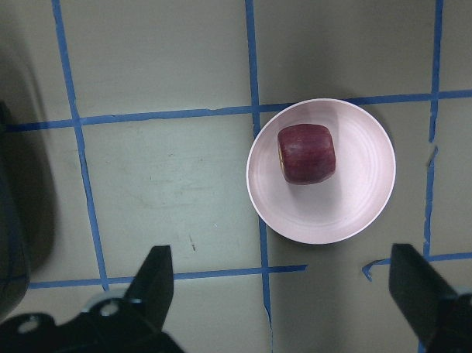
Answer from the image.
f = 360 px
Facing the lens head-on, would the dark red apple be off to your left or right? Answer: Left
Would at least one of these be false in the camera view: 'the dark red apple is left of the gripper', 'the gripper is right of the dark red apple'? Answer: Yes
